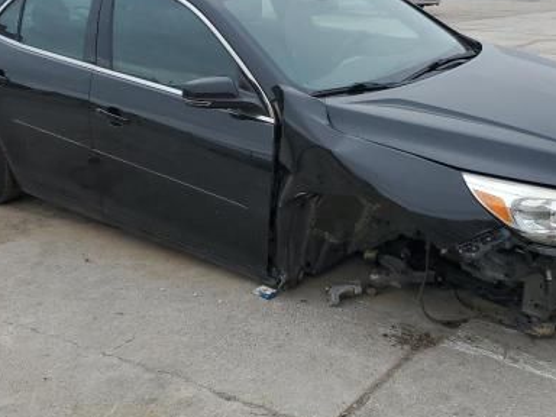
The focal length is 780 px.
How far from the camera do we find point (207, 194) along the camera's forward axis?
374cm

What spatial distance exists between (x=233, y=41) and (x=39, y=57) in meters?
1.41

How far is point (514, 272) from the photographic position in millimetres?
2981

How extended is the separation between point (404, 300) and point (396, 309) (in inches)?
3.9

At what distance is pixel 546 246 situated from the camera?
2.86 meters

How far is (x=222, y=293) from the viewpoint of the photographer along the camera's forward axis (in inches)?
153

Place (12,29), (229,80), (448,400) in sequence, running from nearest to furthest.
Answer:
(448,400) < (229,80) < (12,29)

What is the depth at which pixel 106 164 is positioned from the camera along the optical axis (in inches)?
164

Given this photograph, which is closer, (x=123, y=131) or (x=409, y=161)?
(x=409, y=161)

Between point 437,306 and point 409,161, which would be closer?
point 409,161

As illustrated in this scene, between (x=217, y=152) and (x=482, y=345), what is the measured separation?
1465 millimetres

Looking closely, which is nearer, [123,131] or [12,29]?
[123,131]

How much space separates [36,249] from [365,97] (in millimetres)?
2181

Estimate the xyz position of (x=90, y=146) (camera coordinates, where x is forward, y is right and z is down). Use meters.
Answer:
(4.22, -1.01, -0.33)

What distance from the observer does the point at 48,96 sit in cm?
436

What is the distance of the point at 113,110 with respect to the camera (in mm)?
4037

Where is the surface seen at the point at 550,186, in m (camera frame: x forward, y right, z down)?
(2.88, 1.02, -0.08)

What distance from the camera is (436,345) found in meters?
3.34

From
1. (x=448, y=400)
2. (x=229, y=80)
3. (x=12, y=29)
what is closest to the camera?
(x=448, y=400)

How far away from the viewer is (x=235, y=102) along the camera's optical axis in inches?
138

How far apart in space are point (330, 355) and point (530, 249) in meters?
0.95

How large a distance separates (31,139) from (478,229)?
9.15 feet

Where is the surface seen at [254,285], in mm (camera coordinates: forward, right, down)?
(3934, -119, 387)
